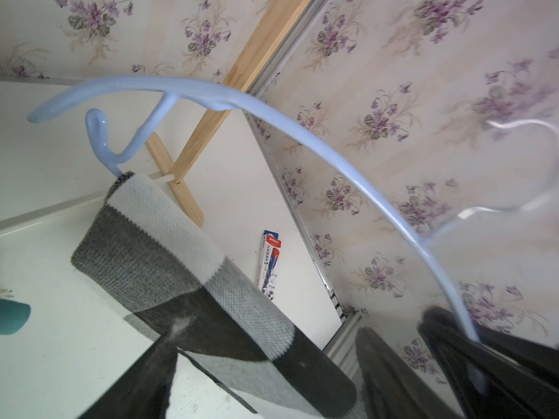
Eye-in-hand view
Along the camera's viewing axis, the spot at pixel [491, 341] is 161mm out.
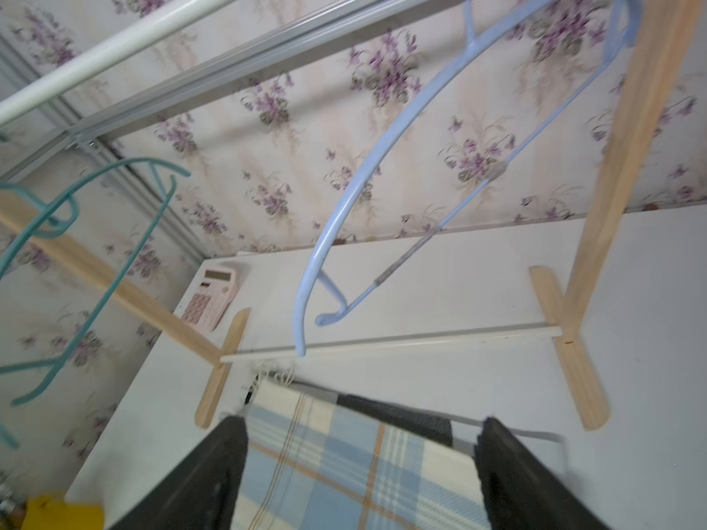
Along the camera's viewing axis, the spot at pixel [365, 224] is 677mm out.
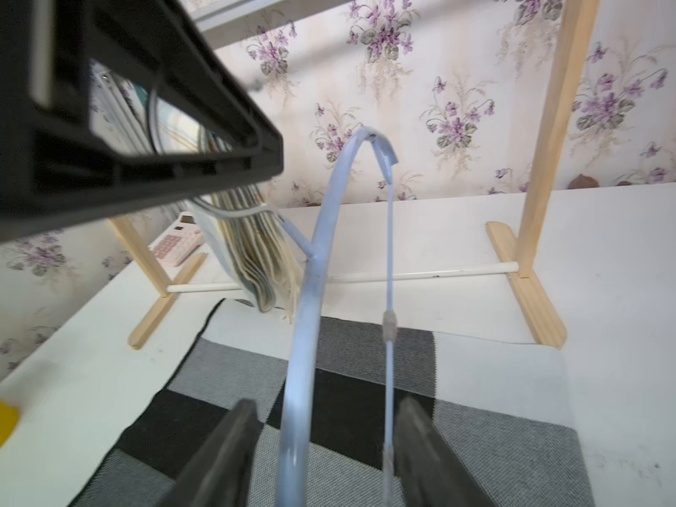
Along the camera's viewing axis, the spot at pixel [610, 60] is 453mm out.
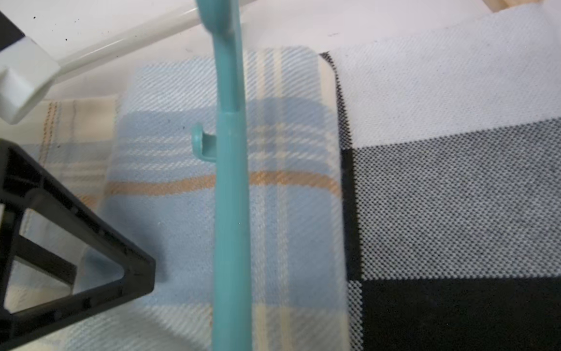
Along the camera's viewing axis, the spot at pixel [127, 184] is 187mm out.
